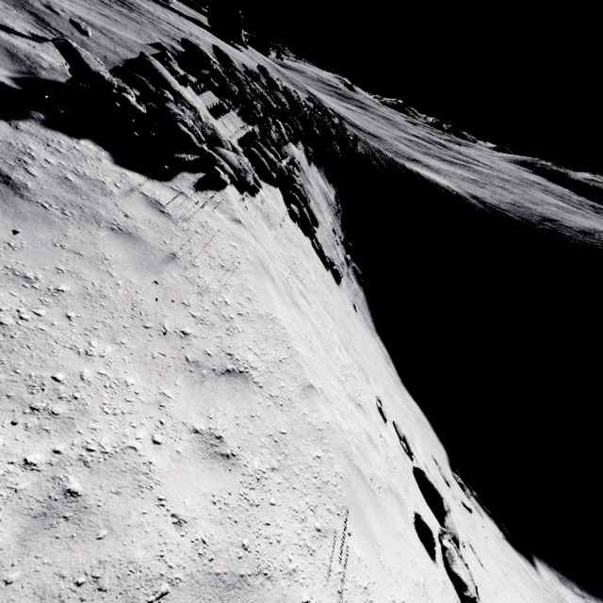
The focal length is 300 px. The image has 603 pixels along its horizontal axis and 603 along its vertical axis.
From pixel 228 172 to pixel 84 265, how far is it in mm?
5545

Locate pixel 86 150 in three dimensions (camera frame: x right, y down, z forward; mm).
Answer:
(-3609, -2535, 5055)

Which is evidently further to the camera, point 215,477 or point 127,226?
point 127,226

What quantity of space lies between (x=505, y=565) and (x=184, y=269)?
74.1 ft

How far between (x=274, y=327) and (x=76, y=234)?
3129mm

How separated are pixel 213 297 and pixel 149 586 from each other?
341 centimetres

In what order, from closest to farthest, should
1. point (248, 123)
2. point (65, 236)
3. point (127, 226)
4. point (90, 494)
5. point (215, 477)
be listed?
point (90, 494)
point (215, 477)
point (65, 236)
point (127, 226)
point (248, 123)

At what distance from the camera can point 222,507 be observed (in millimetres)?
2832

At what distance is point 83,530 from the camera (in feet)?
6.69

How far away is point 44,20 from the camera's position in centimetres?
880

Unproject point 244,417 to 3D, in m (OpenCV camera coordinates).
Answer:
(-0.71, 1.46, 3.78)

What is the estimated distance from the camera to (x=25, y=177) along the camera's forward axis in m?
3.84

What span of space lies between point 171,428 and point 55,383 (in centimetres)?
108

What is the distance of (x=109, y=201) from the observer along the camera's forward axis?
15.1 feet

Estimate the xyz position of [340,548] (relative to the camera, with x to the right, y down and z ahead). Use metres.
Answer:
(0.45, 2.84, 3.46)

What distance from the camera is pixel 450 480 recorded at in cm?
1859

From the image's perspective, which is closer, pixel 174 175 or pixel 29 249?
pixel 29 249

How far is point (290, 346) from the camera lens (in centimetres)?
536

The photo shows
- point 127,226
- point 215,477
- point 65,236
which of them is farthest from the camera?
point 127,226

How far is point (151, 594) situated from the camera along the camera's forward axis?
2055mm

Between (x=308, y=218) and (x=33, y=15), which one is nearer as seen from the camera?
(x=33, y=15)

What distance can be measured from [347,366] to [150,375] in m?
6.73

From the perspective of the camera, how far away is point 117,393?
9.50ft
